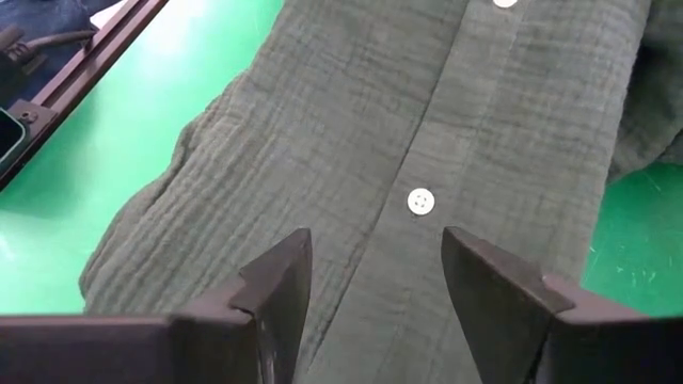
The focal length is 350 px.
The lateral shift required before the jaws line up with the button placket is 2.2 cm right.
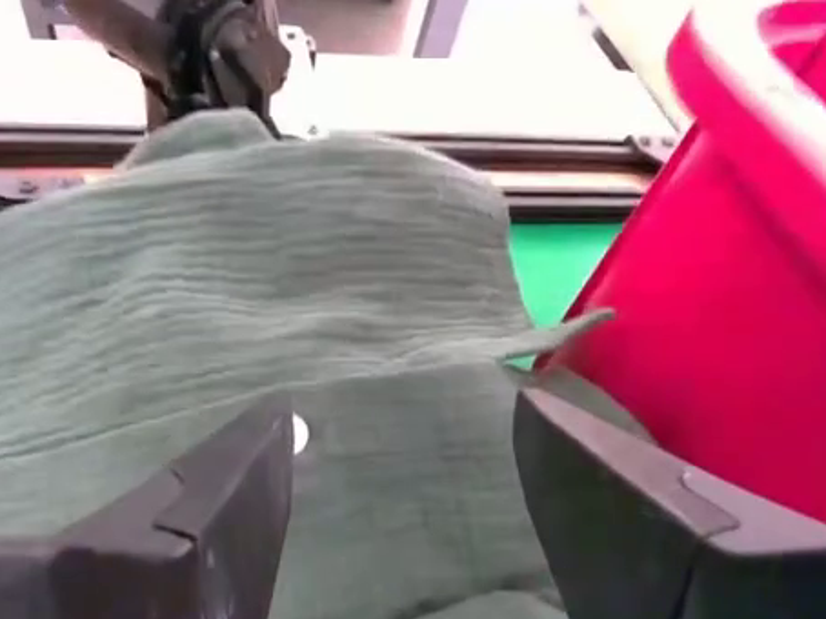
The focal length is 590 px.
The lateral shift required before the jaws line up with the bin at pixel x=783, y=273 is 10.8 cm right.
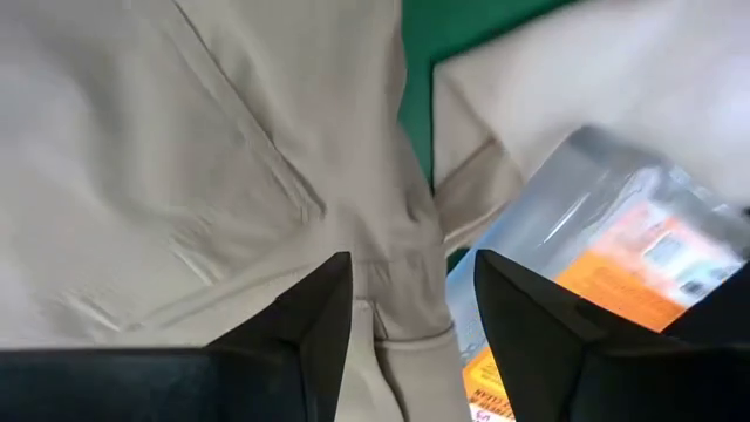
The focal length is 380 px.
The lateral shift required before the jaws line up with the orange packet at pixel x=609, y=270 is 8.3 cm right.
